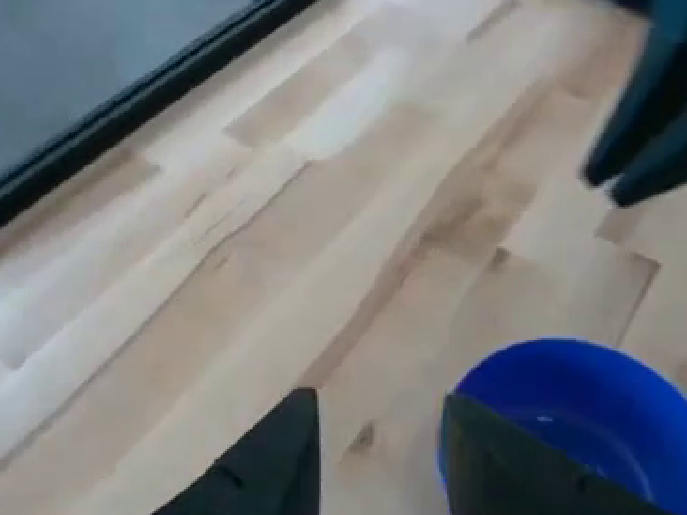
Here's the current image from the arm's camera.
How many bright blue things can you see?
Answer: There is one bright blue thing.
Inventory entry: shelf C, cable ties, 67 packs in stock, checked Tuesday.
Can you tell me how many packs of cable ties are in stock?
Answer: There are 67 packs of cable ties in stock.
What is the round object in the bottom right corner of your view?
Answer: A bowl
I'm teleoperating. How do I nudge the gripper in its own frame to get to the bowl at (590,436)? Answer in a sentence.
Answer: I can touch the bowl at (590,436) with my fingertips by moving 11.8 centimetres right, 10.6 centimetres down and 16.7 centimetres forward.
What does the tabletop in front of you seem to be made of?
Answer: Wood
